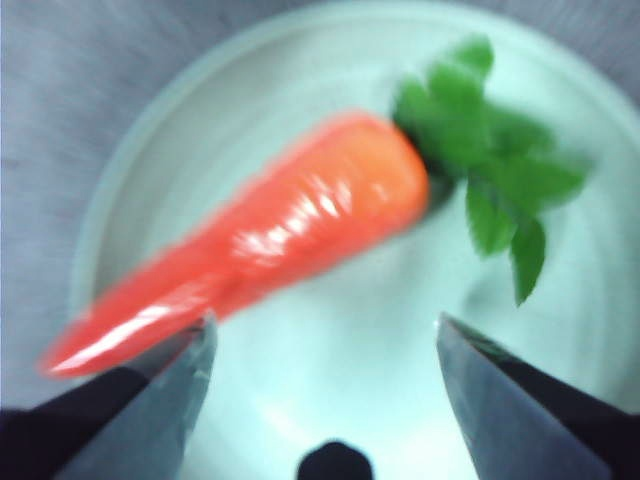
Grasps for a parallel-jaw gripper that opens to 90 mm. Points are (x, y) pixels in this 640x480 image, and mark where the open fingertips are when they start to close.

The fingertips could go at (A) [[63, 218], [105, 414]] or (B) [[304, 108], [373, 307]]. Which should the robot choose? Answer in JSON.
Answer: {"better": "B", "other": "off_balance"}

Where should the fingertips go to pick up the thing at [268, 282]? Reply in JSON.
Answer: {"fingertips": [[215, 196], [277, 332]]}

